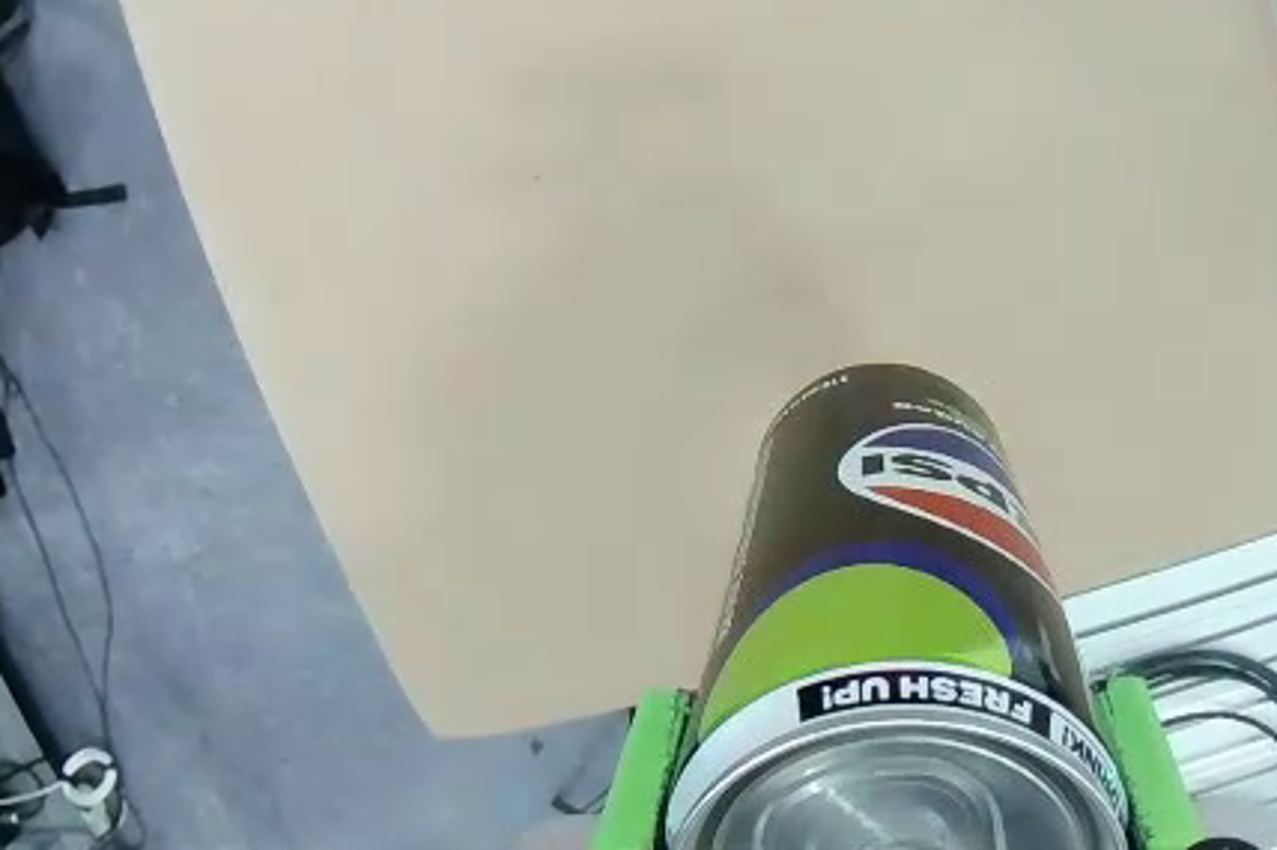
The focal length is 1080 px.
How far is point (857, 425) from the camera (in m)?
0.182
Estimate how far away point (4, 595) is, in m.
1.704
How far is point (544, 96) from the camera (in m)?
0.433
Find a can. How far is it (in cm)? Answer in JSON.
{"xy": [899, 815], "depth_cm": 10.6}
